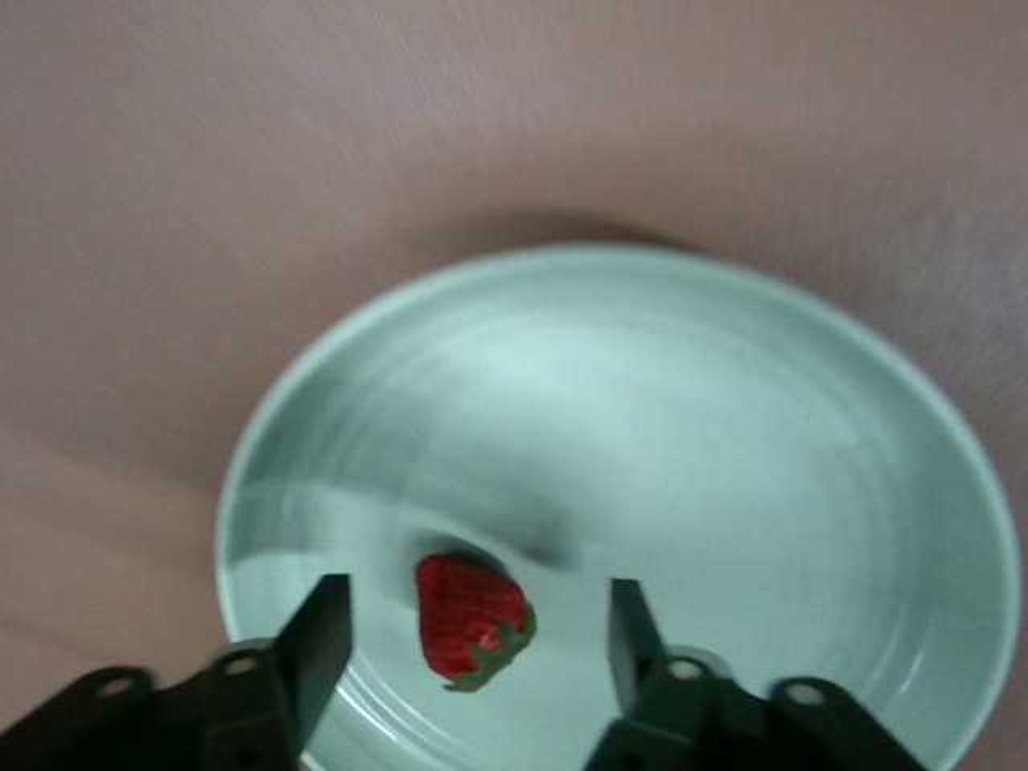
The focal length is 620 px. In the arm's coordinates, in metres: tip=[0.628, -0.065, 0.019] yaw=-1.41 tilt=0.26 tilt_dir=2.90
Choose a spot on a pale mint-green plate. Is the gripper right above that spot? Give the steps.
Pale mint-green plate: pixel (754, 420)
Where the gripper would land: (479, 627)
Gap right in the image ≈ 0.068 m
Gap up in the image ≈ 0.054 m
Image right, in the arm's axes = (cos(yaw), sin(yaw)) = (cos(-1.41), sin(-1.41)) = (0.160, -0.987)
Image up, in the arm's axes = (-sin(yaw), cos(yaw)) = (0.987, 0.160)
Move = gap right · image right + gap up · image up = 0.068 · (0.160, -0.987) + 0.054 · (0.987, 0.160) = (0.064, -0.058) m
Target = tip + move = (0.628, -0.065) + (0.064, -0.058) = (0.692, -0.123) m
Distance to move = √(0.064² + (-0.058)²) = 0.086 m
Lined up (within 0.02 m)? 0.086 ≥ 0.02, so no
